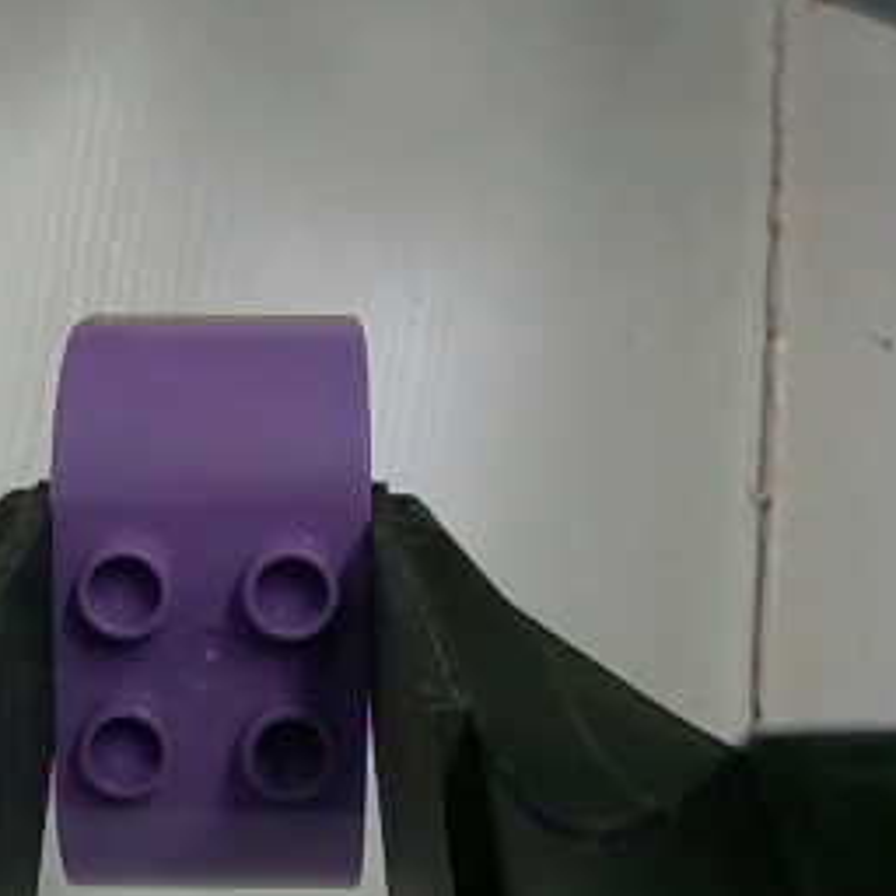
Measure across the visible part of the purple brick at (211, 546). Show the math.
True size ≈ 5.8 cm
Edge pixels: (211, 320), (211, 883)
Size in the image = 883 − 320 = 563 px
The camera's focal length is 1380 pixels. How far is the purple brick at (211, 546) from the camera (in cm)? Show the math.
Distance from the camera = focal length × true size / size in the image = 1380 × 5.8 / 563 = 14.2 cm
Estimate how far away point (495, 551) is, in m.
0.388
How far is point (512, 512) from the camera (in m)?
0.393
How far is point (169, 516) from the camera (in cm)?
13.5
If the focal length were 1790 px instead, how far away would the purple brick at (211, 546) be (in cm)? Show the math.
Distance from the camera = focal length × true size / size in the image = 1790 × 5.8 / 563 = 18.4 cm
